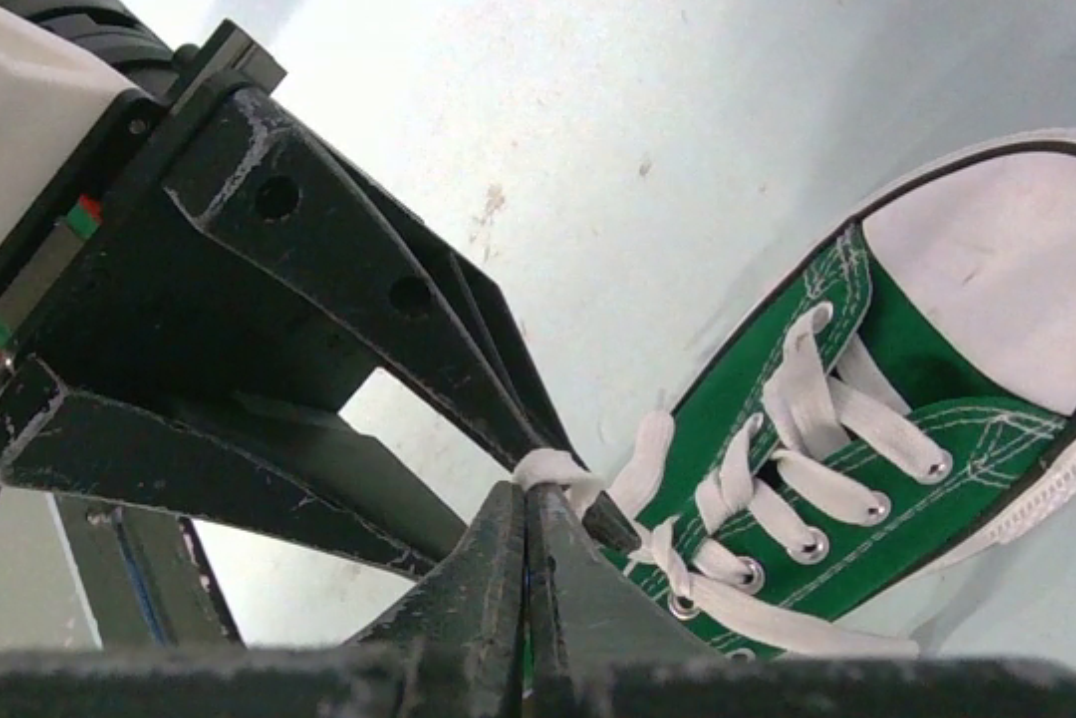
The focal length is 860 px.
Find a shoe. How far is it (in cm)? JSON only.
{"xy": [941, 373], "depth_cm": 20.3}
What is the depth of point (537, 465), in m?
0.169
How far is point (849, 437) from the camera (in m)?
0.211
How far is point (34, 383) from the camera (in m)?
0.137
